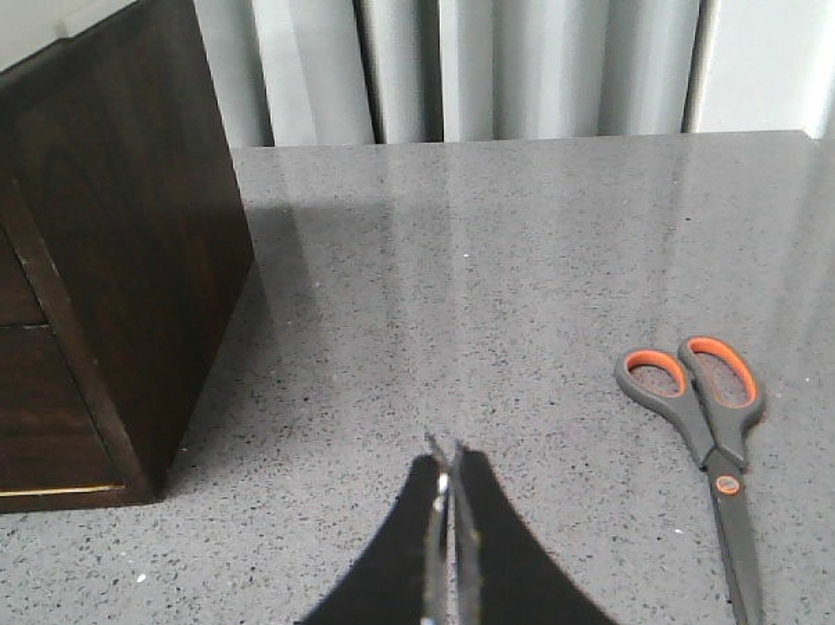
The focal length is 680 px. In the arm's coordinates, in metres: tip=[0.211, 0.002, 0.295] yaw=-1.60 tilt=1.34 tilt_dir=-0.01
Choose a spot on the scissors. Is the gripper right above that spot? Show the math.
Scissors: pixel (713, 426)
Spot straight below the gripper: below the image
Offset right in the image ~ 0.131 m
Offset up in the image ~ 0.188 m
Image right, in the arm's axes = (cos(yaw), sin(yaw)) = (cos(-1.60), sin(-1.60)) = (-0.029, -1.000)
Image up, in the arm's axes = (-sin(yaw), cos(yaw)) = (1.000, -0.029)
Move = offset right * image right + offset up * image up = 0.131 * (-0.029, -1.000) + 0.188 * (1.000, -0.029) = (0.184, -0.136) m
Target = tip + move = (0.211, 0.002) + (0.184, -0.136) = (0.395, -0.134) m
Length of the move = sqrt(0.184**2 + (-0.136)**2) = 0.229 m
Lined up (within 0.02 m)? 0.229 >= 0.02, so no
